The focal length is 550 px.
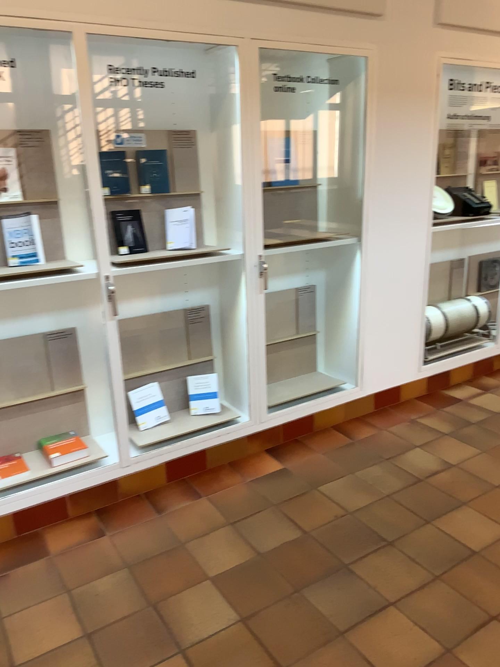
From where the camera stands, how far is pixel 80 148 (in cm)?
266

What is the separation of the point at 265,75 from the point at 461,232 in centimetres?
205

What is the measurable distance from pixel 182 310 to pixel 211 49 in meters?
1.36

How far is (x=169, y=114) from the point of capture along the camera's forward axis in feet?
9.47

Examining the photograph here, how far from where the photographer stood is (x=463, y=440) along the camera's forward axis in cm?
322

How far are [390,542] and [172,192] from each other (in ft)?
6.59

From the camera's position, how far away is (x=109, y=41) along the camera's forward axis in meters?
2.58

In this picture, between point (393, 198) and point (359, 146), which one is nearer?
point (359, 146)

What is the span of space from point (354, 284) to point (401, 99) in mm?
1099

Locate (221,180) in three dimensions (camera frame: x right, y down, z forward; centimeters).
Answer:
(-15, -79, 300)

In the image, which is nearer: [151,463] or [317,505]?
[317,505]

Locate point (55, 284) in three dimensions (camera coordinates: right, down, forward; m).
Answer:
(-0.94, -0.20, 2.67)

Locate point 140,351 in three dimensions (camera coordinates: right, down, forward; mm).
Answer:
(-600, 142, 3068)

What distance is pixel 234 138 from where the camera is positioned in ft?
9.10

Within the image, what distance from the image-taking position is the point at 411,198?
3451 mm

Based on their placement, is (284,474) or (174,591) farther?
(284,474)

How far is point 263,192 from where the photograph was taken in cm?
327

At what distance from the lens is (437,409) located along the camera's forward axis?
3.64 m

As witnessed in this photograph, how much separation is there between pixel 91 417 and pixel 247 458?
88cm

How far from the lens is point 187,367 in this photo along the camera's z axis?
10.6ft

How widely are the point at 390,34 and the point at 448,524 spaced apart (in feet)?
8.40

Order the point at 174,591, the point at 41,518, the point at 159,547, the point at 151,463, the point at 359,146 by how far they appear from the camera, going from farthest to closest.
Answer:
the point at 359,146
the point at 151,463
the point at 41,518
the point at 159,547
the point at 174,591

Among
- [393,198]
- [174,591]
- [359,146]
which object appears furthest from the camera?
[393,198]
